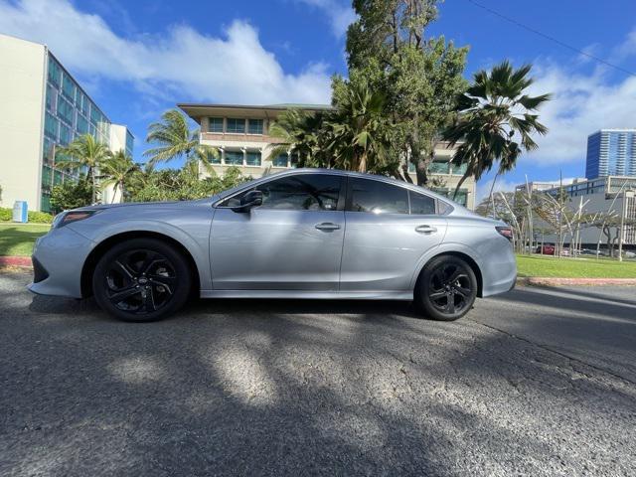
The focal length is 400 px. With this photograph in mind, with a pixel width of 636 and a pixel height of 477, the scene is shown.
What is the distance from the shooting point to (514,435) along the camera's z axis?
2055 millimetres

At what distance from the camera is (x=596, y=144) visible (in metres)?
54.7

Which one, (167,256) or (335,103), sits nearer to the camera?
(167,256)

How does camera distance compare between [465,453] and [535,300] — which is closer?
[465,453]

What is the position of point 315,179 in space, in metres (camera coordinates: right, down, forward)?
(-0.03, -0.63, 4.28)

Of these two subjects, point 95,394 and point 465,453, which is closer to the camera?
point 465,453

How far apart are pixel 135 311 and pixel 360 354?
2120 mm

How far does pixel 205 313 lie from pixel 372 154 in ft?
42.3

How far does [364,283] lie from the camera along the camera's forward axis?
13.4 feet

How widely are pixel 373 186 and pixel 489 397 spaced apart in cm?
248

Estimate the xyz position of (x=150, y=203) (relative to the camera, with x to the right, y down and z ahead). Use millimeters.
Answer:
(-1660, -350, 3977)

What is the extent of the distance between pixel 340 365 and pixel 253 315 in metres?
1.55

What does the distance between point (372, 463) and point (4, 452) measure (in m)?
1.60

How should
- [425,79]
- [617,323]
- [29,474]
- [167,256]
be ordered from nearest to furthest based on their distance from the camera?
[29,474]
[167,256]
[617,323]
[425,79]

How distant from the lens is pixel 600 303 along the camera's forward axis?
6.72 metres

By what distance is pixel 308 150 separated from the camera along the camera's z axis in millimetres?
17734

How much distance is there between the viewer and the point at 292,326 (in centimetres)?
387

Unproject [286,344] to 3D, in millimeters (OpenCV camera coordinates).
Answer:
(-260, 879, 3330)

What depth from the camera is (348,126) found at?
1559 cm

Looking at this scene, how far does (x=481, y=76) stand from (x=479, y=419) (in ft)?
61.0

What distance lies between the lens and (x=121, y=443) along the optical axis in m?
1.83

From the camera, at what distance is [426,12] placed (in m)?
20.1

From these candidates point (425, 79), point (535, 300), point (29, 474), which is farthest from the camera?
point (425, 79)
